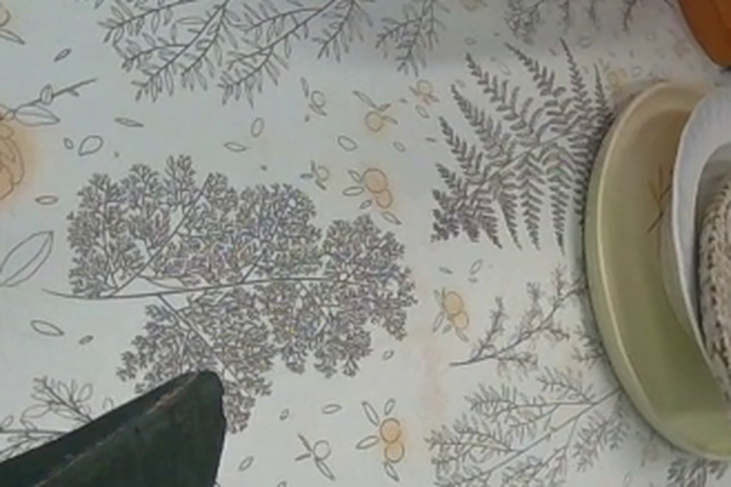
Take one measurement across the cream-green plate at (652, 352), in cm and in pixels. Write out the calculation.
Actual size ≈ 17.7 cm
Edges: (639, 96), (666, 437)
Size in pixels = sqrt((666 - 639)^2 + (437 - 96)^2) = 342 px
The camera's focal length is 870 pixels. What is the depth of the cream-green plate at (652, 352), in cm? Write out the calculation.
Distance = focal length * actual size / size in pixels = 870 * 17.7 / 342 = 45.0 cm
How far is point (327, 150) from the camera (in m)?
0.325
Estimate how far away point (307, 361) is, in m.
0.305
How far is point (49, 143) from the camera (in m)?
0.253
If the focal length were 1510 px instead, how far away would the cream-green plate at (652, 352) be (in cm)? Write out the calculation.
Distance = focal length * actual size / size in pixels = 1510 * 17.7 / 342 = 78.1 cm
